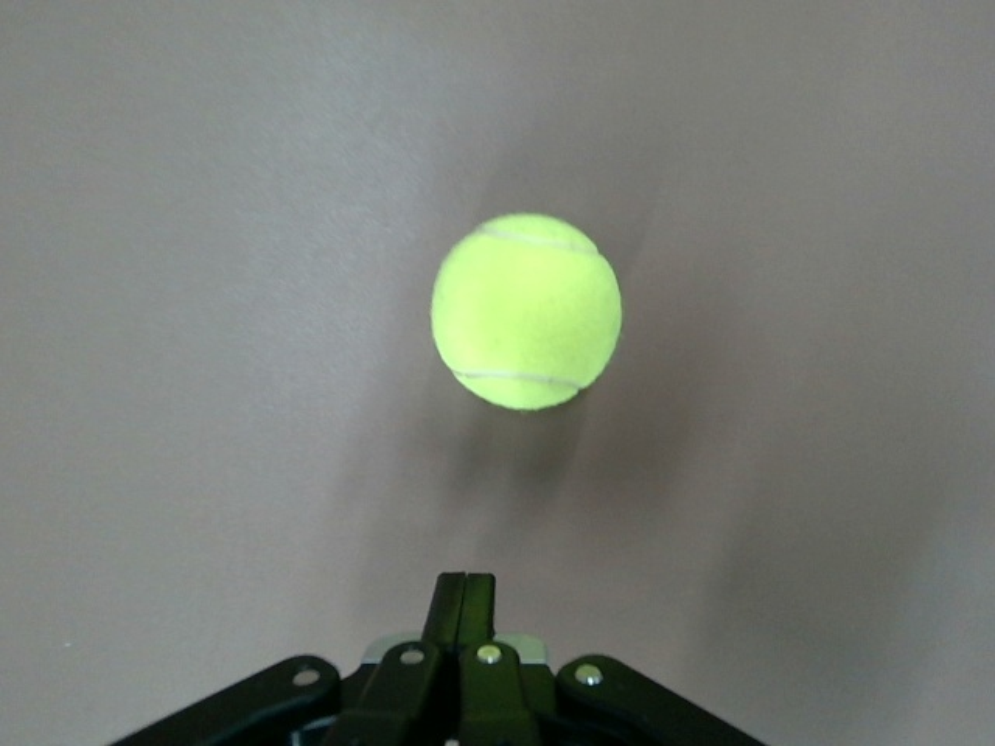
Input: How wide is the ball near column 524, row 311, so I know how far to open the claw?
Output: About 6cm
